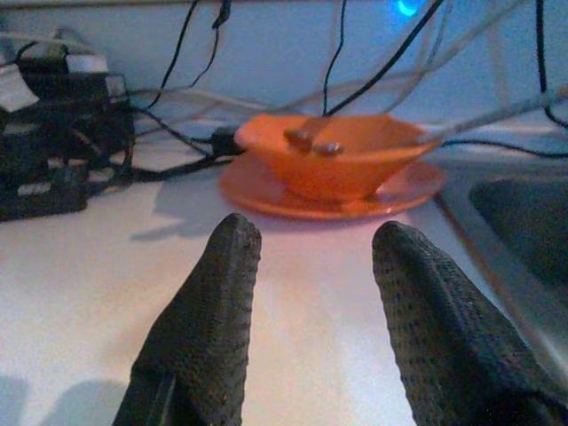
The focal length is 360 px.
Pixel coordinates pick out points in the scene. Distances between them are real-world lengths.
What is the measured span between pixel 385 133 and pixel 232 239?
13.56 inches

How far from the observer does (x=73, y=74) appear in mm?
463

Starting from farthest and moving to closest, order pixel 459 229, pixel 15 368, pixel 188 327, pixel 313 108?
1. pixel 313 108
2. pixel 459 229
3. pixel 15 368
4. pixel 188 327

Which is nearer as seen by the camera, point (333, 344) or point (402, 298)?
point (402, 298)

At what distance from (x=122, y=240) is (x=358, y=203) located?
20.2cm

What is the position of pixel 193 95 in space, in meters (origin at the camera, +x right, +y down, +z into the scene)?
(-0.142, -0.182, 0.535)

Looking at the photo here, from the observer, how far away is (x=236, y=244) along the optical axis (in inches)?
3.30

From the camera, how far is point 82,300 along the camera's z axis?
219 millimetres

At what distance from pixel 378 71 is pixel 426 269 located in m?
0.467

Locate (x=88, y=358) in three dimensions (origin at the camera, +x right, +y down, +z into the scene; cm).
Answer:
(-9.9, 7.1, 17.8)

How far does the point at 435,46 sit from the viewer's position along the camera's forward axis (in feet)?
1.505

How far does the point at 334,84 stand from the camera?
19.56 inches

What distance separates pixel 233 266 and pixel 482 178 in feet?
1.353

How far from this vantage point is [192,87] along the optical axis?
533 mm

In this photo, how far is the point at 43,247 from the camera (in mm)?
278

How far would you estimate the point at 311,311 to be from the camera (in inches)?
7.95

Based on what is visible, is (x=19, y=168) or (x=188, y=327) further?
(x=19, y=168)

